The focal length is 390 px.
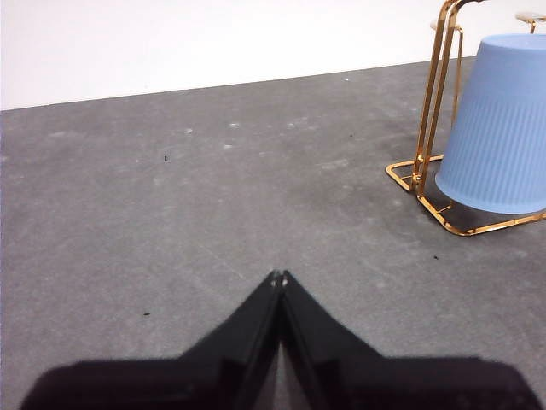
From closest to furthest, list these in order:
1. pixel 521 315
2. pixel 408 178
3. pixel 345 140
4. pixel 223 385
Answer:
1. pixel 223 385
2. pixel 521 315
3. pixel 408 178
4. pixel 345 140

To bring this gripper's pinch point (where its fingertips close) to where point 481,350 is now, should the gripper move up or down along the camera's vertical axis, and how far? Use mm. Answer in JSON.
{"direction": "down", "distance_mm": 62}

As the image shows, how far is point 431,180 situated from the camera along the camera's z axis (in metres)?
0.397

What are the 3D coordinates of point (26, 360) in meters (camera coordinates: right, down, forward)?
(-0.166, 0.101, 0.254)

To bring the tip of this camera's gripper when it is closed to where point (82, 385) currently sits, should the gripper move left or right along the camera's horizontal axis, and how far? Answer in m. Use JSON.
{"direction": "left", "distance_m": 0.026}

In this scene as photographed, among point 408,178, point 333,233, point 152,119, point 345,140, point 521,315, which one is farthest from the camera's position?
point 152,119

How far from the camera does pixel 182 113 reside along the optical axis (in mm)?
617

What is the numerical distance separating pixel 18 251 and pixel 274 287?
1.080ft

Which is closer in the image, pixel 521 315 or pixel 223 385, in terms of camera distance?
pixel 223 385

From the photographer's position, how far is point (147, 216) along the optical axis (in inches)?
14.98

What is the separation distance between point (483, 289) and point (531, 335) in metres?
0.042

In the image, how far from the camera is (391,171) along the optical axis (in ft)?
1.379

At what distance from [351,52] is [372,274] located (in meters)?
0.560

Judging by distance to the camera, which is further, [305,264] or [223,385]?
[305,264]

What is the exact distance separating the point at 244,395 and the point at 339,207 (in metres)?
0.310

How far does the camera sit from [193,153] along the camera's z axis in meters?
0.493

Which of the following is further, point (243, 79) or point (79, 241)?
point (243, 79)

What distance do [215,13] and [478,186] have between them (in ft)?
1.822

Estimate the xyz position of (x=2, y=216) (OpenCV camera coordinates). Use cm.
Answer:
(-28.3, 1.1, 39.7)

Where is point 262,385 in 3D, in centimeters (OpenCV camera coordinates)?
(-0.4, 4.4, 9.5)

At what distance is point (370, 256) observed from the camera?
314mm

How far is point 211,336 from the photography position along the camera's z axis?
0.087m

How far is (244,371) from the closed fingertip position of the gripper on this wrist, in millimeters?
61

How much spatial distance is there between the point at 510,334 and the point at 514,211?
0.085 metres

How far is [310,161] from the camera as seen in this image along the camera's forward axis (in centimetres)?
45.5

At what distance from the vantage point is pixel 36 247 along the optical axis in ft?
1.154

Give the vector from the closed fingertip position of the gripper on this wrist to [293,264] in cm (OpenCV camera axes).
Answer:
(1.2, 2.1, 17.9)
